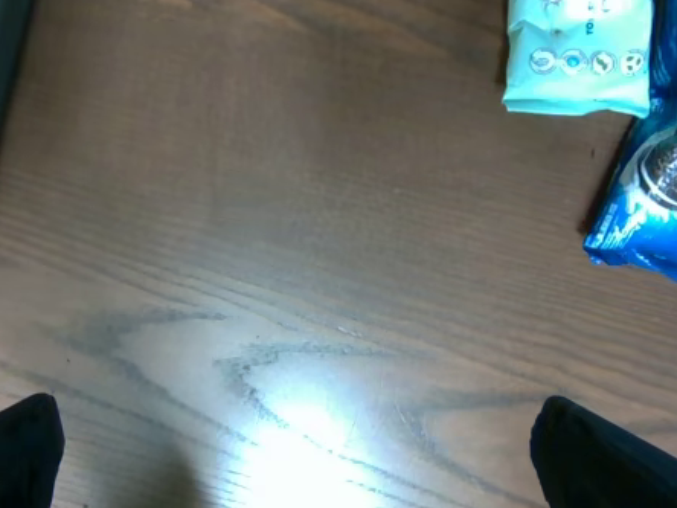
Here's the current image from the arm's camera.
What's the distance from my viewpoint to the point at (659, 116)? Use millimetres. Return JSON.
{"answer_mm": 282}
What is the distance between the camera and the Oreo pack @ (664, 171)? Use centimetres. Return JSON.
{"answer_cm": 27.3}
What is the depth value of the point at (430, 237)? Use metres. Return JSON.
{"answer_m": 0.311}
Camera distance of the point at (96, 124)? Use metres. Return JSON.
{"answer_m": 0.294}
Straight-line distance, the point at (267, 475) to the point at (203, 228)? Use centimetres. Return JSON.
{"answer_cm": 16.2}
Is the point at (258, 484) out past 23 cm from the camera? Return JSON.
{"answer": true}
